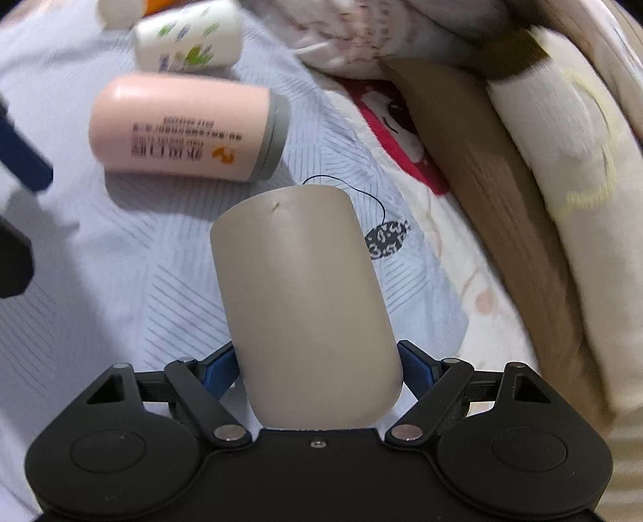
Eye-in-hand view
**Question:** Is the cup at (301,289) farther from the camera than point (526,437)?
**Answer:** Yep.

**Question:** Please compute the straight-line distance between the cup at (301,289) and point (526,437).
**Answer:** Roughly 3.2 inches.

**Question:** Is the distance from the camera to point (156,258) greater than the distance to point (295,93)?
**Answer:** Nope.

**Question:** Tell me: point (308,72) or point (146,367), which is nearer the camera?
**Answer:** Point (146,367).

**Question:** Let me check the distance from point (156,258) to point (295,93).
**Answer:** Roughly 7.6 inches.

**Question:** If I'm looking through this camera, how far away is point (170,347)?
**Answer:** Roughly 6.0 inches.

